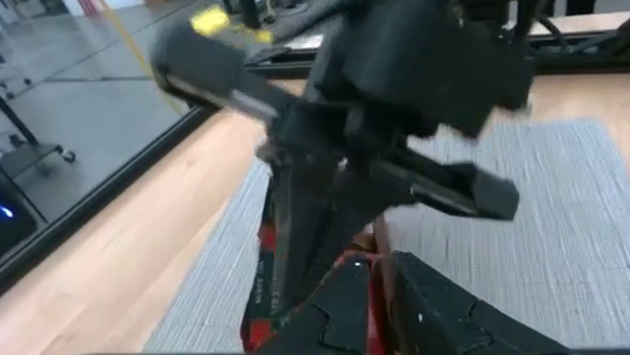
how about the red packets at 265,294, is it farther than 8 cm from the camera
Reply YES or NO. YES
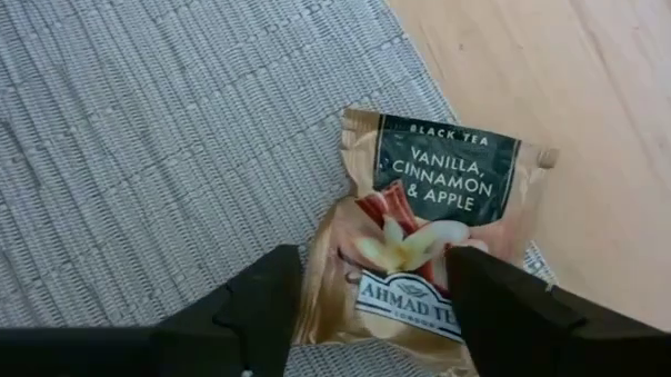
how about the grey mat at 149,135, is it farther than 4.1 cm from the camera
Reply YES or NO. YES
